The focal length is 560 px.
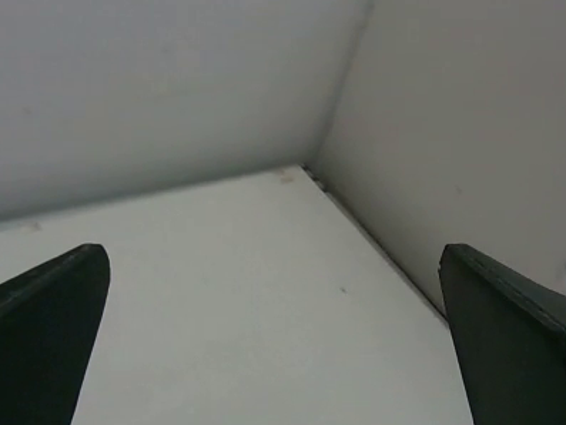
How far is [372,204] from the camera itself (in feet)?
3.104

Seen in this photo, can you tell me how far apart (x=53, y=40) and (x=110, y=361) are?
35.4 cm

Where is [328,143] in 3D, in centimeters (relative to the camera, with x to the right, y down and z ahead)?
(8.2, -12.4, 99.6)

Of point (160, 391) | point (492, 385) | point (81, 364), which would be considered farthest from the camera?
point (160, 391)

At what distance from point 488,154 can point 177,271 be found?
44.2 cm

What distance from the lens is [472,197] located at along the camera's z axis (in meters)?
0.781

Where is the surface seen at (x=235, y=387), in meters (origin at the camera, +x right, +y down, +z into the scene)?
(-0.052, 0.195, 0.629)

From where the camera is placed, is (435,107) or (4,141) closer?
(4,141)

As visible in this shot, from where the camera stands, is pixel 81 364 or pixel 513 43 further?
pixel 513 43

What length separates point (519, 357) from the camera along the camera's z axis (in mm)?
98

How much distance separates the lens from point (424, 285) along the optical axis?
35.32 inches

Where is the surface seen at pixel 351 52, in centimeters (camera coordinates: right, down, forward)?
(11.0, -25.8, 88.7)

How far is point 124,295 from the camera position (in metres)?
0.670

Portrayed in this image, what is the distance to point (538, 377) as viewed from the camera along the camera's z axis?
9.1 cm

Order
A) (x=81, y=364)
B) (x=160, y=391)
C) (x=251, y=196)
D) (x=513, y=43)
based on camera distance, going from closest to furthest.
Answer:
(x=81, y=364)
(x=160, y=391)
(x=513, y=43)
(x=251, y=196)

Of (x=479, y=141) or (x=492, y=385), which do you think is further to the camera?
(x=479, y=141)

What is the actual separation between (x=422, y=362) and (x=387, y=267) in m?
0.164

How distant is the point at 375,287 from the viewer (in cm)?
81.3

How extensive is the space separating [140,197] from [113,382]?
293 mm

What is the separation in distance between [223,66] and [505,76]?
37.2 centimetres

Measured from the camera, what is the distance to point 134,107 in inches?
28.59

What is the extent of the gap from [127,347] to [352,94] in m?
0.538

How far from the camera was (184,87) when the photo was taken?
749 mm
